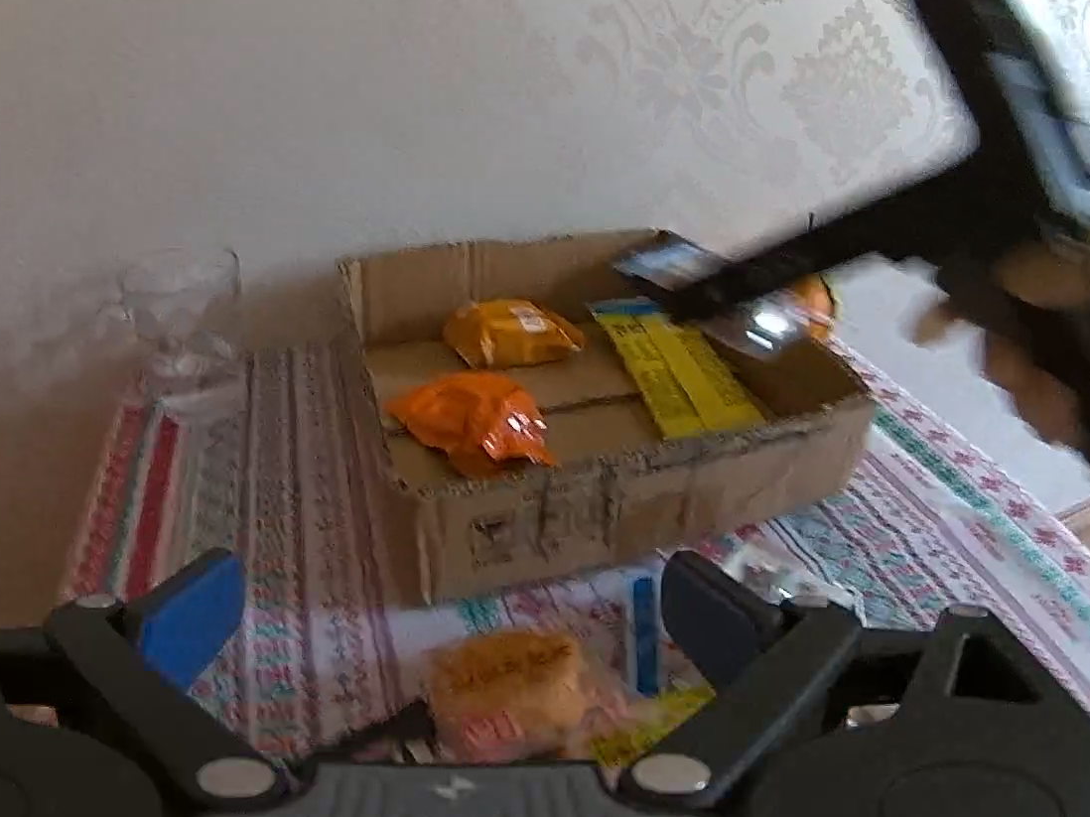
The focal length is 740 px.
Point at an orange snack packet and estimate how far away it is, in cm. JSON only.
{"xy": [491, 334], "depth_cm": 47.3}
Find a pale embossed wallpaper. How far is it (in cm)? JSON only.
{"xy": [28, 2], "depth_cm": 37.8}
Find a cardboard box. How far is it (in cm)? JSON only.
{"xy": [623, 490], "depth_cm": 31.2}
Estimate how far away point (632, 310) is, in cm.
51.4
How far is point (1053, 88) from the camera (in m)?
0.137
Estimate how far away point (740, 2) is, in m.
0.489
